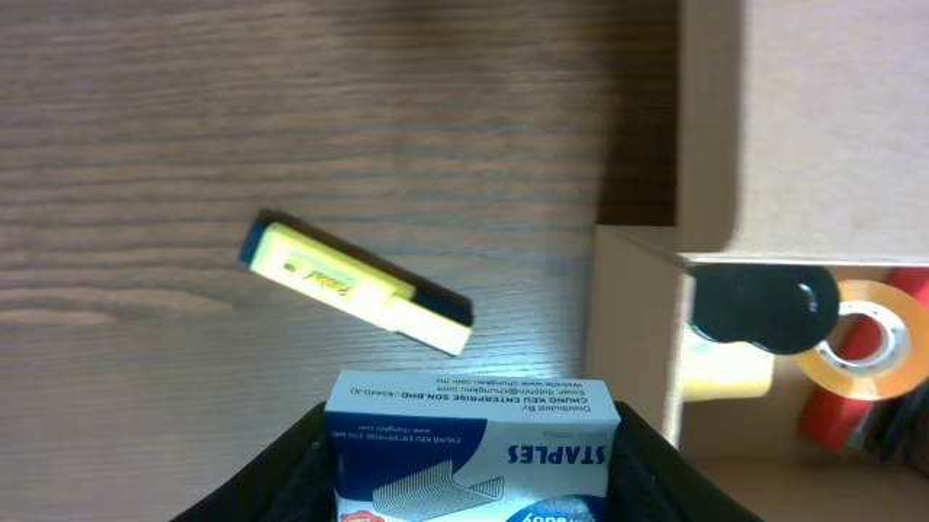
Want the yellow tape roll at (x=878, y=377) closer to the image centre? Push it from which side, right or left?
right
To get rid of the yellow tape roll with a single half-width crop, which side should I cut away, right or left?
right
